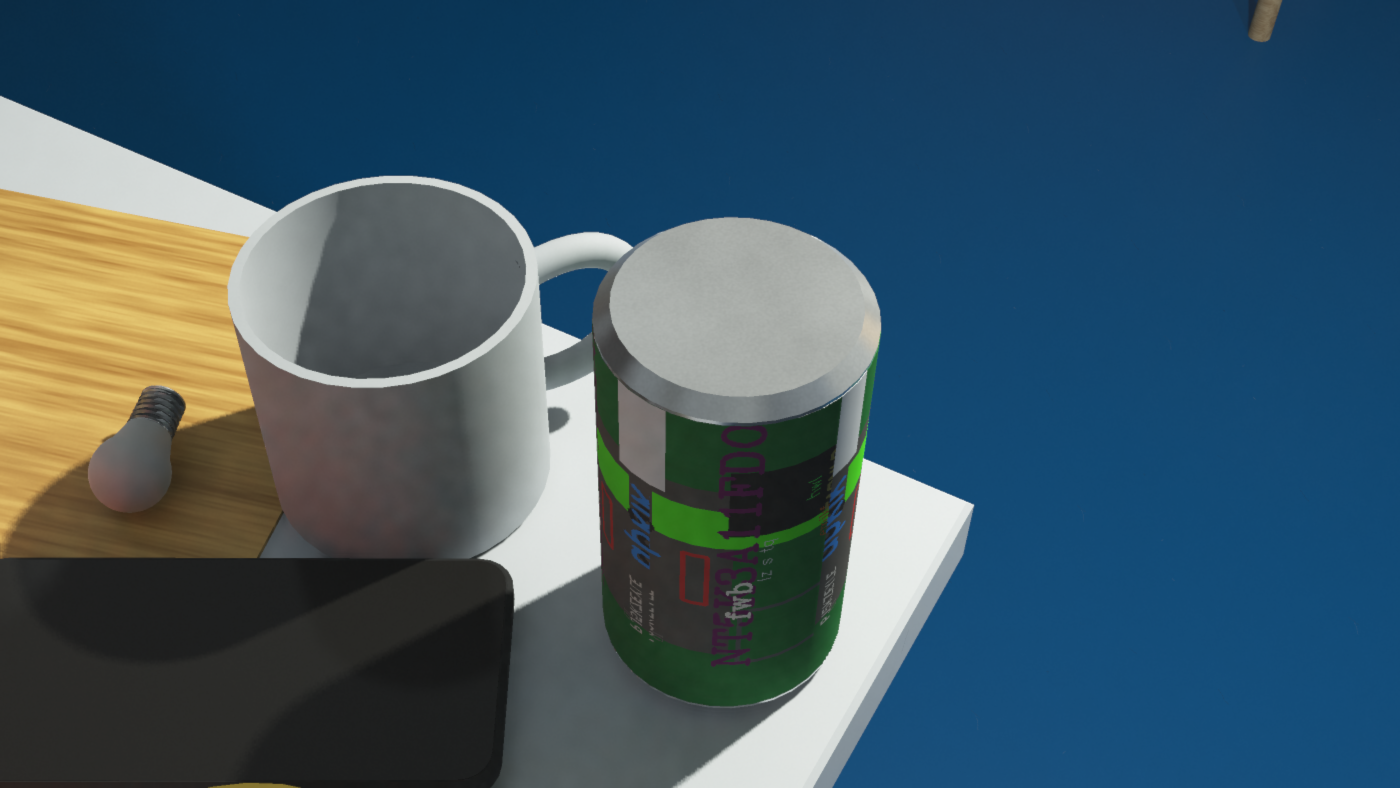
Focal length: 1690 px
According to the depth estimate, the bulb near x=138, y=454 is 0.479 m from the camera.
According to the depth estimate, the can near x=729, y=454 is 0.372 m from the camera.
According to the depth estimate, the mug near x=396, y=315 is 0.513 m from the camera.
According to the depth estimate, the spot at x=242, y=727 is 0.435 m from the camera.
